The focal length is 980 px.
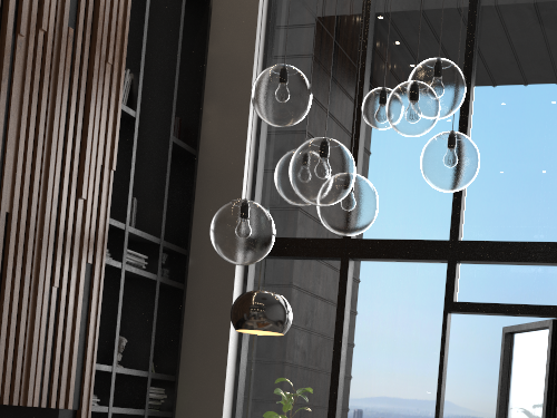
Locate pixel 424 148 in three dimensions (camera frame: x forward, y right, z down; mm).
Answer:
(3939, 580, -232)

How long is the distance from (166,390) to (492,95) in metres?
3.44

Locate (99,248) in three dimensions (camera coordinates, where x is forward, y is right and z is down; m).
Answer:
(6.54, -1.17, 0.26)

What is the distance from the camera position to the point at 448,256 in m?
7.39

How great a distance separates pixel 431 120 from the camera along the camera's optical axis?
3415 millimetres

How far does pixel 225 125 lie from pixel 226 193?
0.56 metres

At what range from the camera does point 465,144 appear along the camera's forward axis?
3874mm

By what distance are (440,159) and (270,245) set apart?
79 cm

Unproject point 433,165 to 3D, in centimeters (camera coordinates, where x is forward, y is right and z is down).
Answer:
(388, 61, -17)

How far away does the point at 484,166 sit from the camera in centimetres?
756

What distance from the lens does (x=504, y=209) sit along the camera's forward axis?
24.4 ft

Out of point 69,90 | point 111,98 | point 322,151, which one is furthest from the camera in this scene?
point 111,98

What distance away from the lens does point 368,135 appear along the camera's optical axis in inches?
314

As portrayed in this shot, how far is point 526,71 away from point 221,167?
2.49 metres

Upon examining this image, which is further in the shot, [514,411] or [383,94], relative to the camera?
[514,411]

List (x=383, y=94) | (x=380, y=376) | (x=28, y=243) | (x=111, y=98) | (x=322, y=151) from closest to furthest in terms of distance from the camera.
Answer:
(x=322, y=151), (x=383, y=94), (x=28, y=243), (x=111, y=98), (x=380, y=376)

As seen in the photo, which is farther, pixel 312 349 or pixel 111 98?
pixel 312 349

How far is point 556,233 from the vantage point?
7234mm

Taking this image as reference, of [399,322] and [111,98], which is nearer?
[111,98]

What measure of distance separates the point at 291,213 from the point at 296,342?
1062 mm

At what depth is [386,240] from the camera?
7611mm

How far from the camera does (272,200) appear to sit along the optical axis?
8180mm

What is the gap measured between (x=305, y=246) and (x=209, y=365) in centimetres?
122
